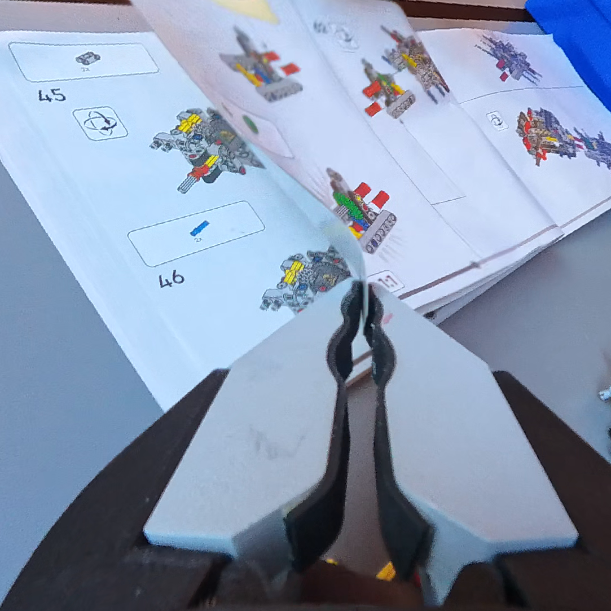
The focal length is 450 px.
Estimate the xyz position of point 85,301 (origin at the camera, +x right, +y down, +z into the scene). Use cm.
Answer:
(-7.4, -0.1, 16.9)

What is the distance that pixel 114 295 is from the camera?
0.173 metres

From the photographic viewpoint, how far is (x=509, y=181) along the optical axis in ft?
0.976

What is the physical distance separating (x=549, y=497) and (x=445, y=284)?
168mm

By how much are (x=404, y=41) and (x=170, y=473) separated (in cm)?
34.9

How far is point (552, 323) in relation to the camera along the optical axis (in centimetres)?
26.5

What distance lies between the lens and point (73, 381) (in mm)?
156

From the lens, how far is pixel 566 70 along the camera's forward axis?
45.7 cm

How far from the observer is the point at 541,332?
0.844ft

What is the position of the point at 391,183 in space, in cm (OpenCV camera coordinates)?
(5.0, -6.7, 25.1)

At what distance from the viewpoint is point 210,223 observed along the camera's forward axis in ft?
0.661

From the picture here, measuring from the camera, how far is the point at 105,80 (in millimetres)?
216

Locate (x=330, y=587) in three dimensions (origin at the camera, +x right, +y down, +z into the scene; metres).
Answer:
(0.010, 0.097, 0.151)

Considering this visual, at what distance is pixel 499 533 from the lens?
6.0 cm
